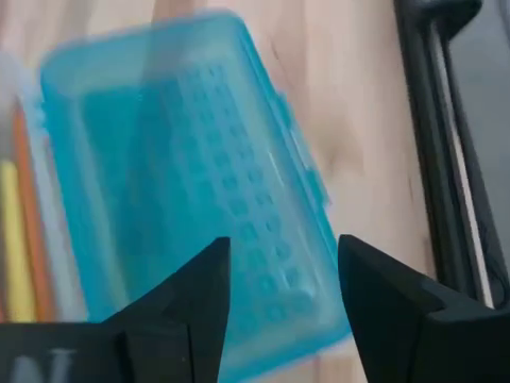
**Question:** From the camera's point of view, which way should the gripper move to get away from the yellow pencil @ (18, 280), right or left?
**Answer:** Right.

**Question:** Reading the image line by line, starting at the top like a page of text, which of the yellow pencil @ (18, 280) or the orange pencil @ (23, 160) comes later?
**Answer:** The yellow pencil.

